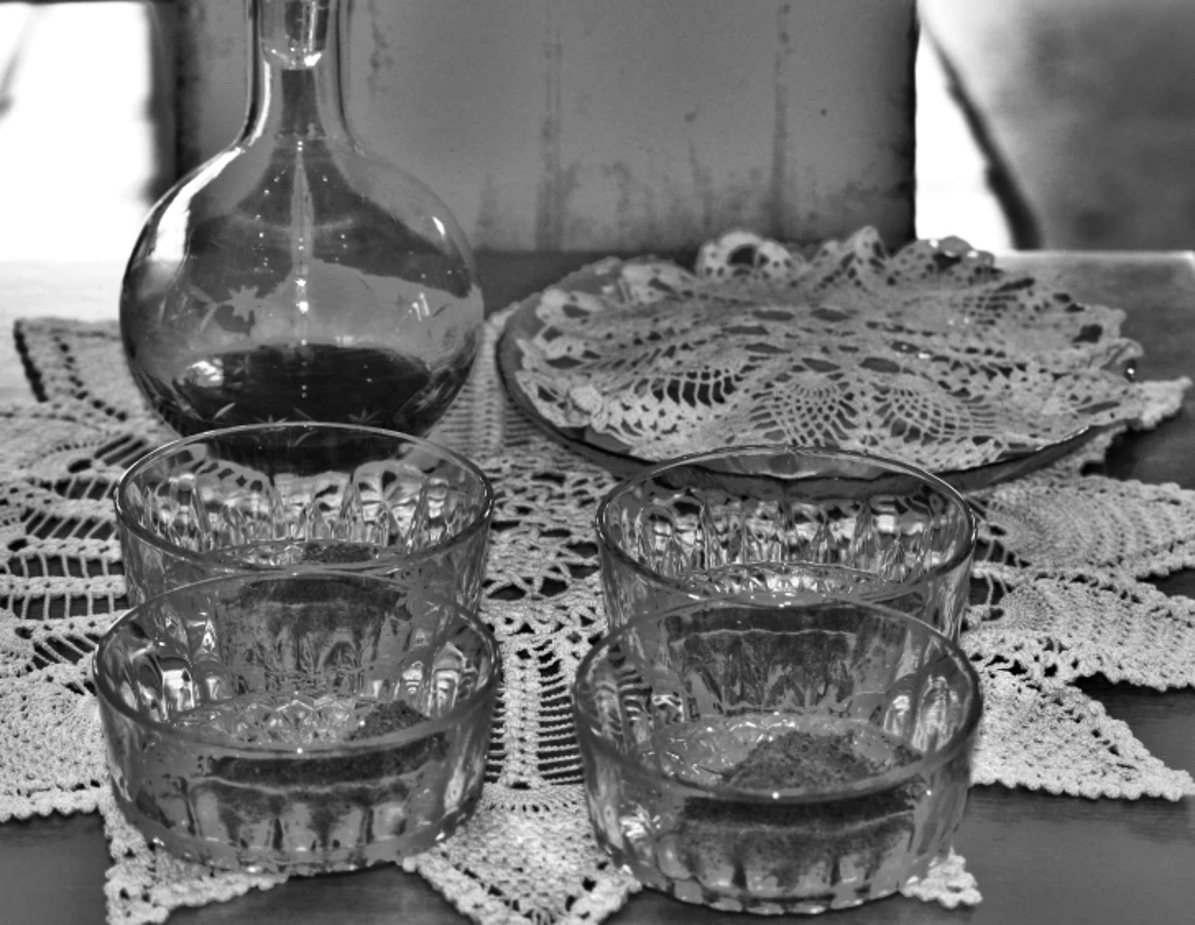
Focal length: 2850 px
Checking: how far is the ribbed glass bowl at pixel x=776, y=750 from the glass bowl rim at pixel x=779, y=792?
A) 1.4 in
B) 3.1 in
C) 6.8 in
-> B)
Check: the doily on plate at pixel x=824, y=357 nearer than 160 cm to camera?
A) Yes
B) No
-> A)
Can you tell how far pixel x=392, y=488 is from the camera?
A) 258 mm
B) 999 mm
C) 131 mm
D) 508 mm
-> B)
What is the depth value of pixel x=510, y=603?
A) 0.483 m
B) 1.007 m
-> B)
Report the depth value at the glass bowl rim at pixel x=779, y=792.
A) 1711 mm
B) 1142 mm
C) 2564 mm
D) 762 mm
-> D)
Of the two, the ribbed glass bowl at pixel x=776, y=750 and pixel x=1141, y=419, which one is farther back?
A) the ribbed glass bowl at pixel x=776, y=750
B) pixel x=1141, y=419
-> B)
